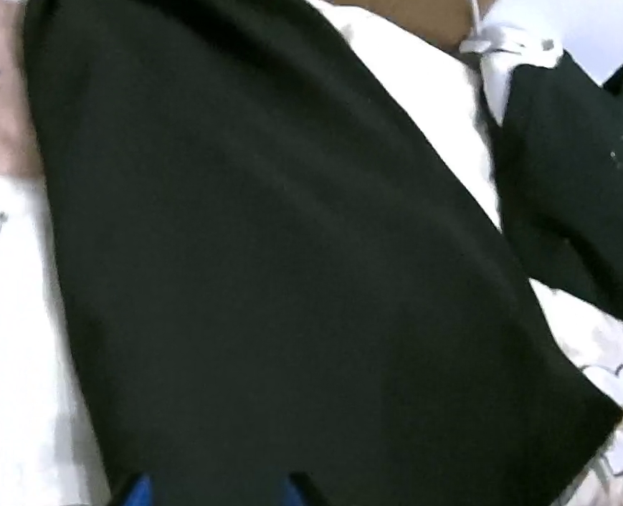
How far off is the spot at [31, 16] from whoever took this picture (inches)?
It's about 11.7 in away.
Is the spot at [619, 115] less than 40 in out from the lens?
Yes
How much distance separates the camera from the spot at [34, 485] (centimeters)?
Looks like 18.7 cm.
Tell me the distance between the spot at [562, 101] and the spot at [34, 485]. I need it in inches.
Best guess: 21.3 in.
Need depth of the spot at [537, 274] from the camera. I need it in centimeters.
It's roughly 40.3 cm from the lens.
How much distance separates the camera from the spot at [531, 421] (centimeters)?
I'd say 31.5 cm.
